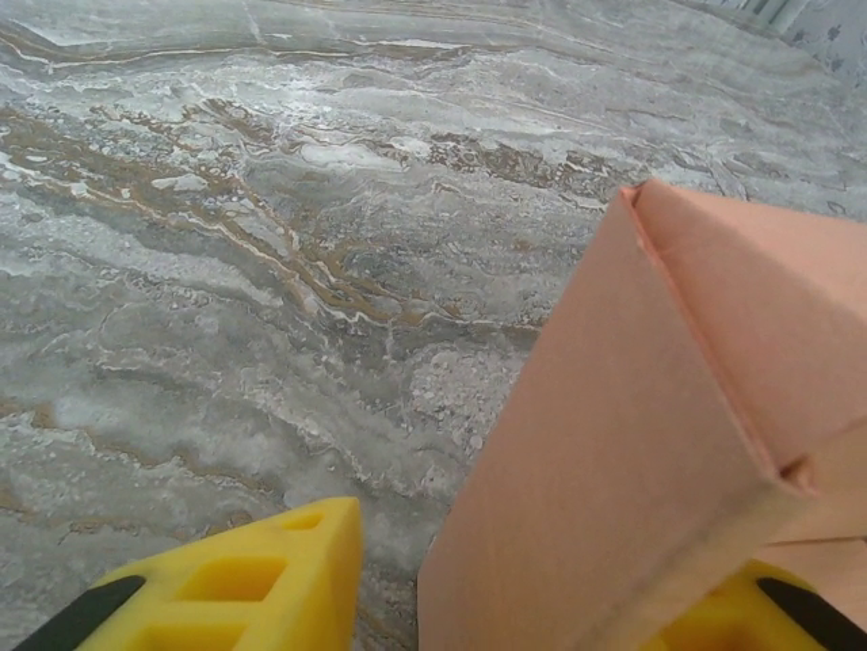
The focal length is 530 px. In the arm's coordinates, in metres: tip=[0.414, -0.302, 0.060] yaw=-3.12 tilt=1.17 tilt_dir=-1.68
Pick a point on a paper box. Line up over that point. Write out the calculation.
Paper box: pixel (684, 412)
Going straight down, the gripper lands at: (446, 527)
Gap right in the picture ≈ 0.005 m
Gap up in the picture ≈ -0.008 m (measured parallel to the ground, though from here the point appears above the landing spot)
Picture right, in the arm's axes = (cos(yaw), sin(yaw)) = (cos(-3.12), sin(-3.12)) = (-1.000, -0.022)
Picture up, in the arm's axes = (-sin(yaw), cos(yaw)) = (0.022, -1.000)
Move = gap right · picture right + gap up · picture up = 0.005 · (-1.000, -0.022) + (-0.008) · (0.022, -1.000) = (-0.005, 0.008) m
New position = tip + move = (0.414, -0.302) + (-0.005, 0.008) = (0.409, -0.294) m
Length of the move = √((-0.005)² + 0.008²) = 0.009 m
Lined up already (within 0.02 m)? 0.009 < 0.02, so yes
